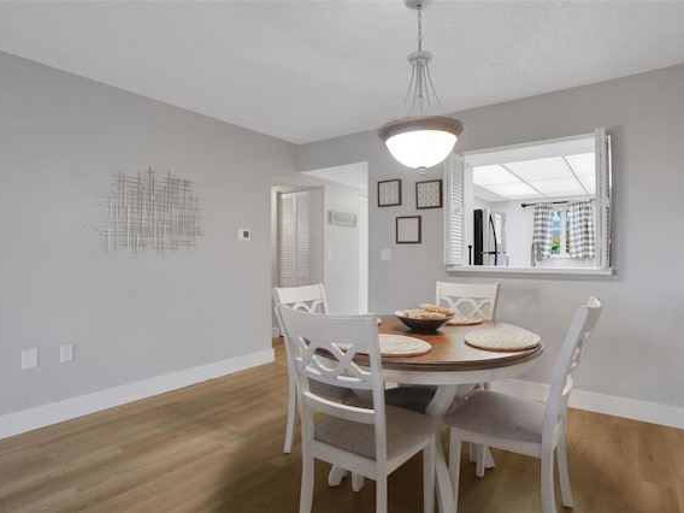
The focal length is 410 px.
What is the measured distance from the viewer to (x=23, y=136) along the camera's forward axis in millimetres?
2633

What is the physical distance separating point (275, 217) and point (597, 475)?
15.2 feet

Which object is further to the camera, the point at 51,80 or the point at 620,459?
the point at 51,80

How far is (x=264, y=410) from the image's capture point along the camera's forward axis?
2946 millimetres

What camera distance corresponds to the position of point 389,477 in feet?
6.64

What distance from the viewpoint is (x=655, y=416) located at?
2660mm

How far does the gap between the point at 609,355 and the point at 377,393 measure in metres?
2.32

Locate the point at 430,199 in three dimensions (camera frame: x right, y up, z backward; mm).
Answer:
(803, 518, -3670)

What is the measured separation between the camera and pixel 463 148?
11.4 ft

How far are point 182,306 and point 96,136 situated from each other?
4.82ft

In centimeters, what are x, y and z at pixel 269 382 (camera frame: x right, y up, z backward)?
(-64, -110, -358)

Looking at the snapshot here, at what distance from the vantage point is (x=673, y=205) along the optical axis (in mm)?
2610

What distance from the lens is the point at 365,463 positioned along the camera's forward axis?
140 cm

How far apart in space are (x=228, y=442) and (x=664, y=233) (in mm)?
3072

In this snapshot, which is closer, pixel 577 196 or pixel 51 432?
pixel 51 432

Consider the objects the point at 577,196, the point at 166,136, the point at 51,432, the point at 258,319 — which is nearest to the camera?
the point at 51,432

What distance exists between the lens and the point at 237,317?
4.01 meters

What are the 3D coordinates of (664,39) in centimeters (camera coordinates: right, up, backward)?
(185, 124, -230)

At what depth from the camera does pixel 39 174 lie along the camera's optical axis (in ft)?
8.83

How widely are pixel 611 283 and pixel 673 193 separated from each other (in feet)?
2.28

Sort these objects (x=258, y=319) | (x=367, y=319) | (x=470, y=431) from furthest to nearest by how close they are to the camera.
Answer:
(x=258, y=319) > (x=470, y=431) > (x=367, y=319)

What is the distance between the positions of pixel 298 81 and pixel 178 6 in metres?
1.00

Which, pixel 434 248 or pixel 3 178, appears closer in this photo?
pixel 3 178
